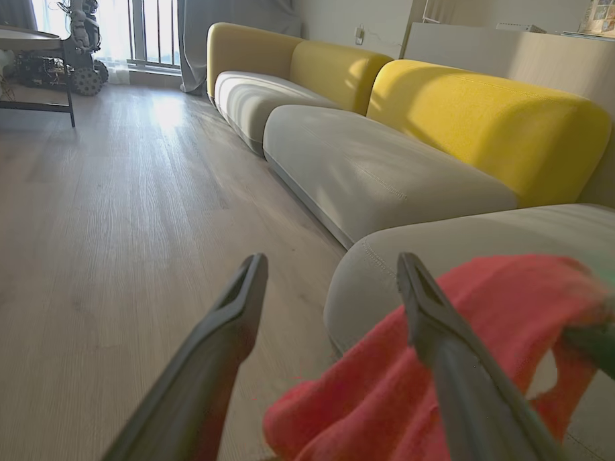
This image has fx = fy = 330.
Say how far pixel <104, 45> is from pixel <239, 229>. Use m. 2.87
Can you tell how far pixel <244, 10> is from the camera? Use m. 3.04
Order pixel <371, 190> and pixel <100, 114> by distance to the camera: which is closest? pixel <371, 190>
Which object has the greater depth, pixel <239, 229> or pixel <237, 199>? pixel <237, 199>
